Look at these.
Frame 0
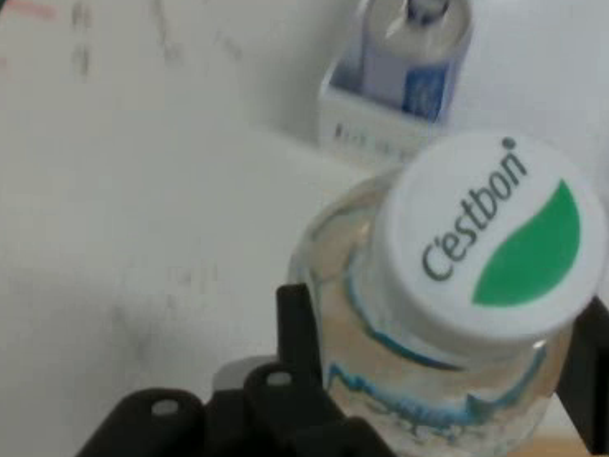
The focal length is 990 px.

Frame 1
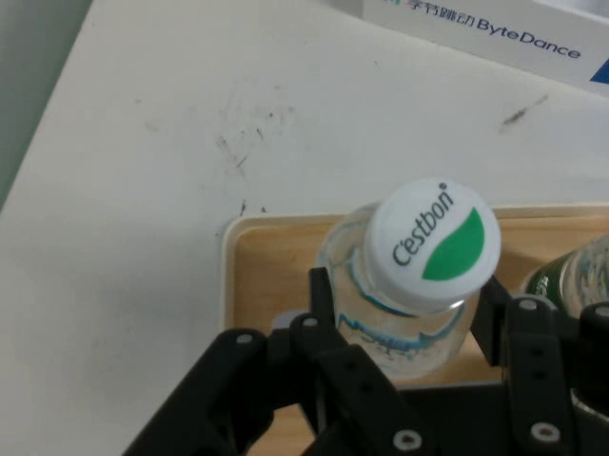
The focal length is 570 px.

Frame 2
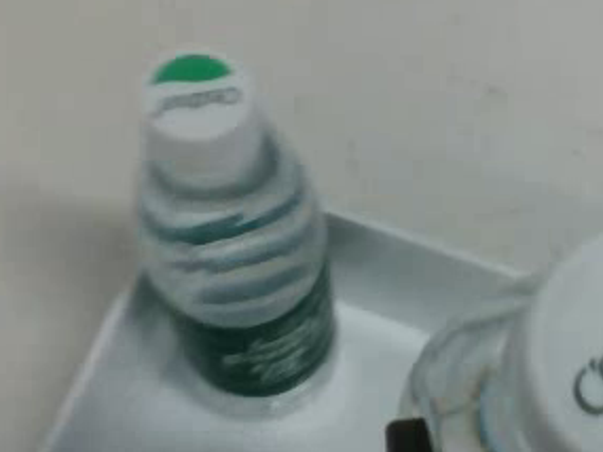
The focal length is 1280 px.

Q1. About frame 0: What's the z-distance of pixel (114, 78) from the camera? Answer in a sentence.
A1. From the lens, pixel (114, 78) is about 60.0 cm away.

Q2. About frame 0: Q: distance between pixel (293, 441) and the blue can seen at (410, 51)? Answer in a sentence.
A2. The direct distance between pixel (293, 441) and the blue can seen at (410, 51) works out to 35.4 cm.

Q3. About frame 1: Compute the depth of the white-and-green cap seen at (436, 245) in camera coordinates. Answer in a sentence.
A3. Looking through the camera, the white-and-green cap seen at (436, 245) is about 14.4 cm away.

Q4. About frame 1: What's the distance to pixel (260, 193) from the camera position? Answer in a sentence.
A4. Seen from the camera, pixel (260, 193) lies at a depth of 43.5 cm.

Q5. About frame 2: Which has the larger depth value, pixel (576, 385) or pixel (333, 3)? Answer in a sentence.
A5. Between pixel (333, 3) and pixel (576, 385), the one that lies farther from the camera is pixel (333, 3).

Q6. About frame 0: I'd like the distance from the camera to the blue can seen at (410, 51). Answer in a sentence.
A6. The range from the camera to the blue can seen at (410, 51) is 45.5 cm.

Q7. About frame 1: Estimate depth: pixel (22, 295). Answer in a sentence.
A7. The distance from the camera to pixel (22, 295) is 42.8 cm.

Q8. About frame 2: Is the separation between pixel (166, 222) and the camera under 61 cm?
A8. Yes.

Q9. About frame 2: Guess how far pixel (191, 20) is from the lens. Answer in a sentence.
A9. Pixel (191, 20) is at a depth of 59.4 cm.

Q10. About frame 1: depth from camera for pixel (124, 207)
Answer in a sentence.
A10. Pixel (124, 207) is at a depth of 43.9 cm.

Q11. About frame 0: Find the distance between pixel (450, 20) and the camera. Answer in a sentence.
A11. The estimated depth of pixel (450, 20) from the camera is 46.0 cm.

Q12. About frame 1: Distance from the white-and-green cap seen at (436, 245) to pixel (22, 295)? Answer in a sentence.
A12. A string stretched from pixel (22, 295) to the white-and-green cap seen at (436, 245) would measure 37.5 cm.

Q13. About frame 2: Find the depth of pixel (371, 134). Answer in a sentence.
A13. The range from the camera to pixel (371, 134) is 56.2 cm.

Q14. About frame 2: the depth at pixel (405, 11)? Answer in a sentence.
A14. The camera is separated from pixel (405, 11) by 59.1 cm.

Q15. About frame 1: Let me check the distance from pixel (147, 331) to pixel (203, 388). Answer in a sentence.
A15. Measured in 3D, the distance from pixel (147, 331) to pixel (203, 388) is 31.4 cm.

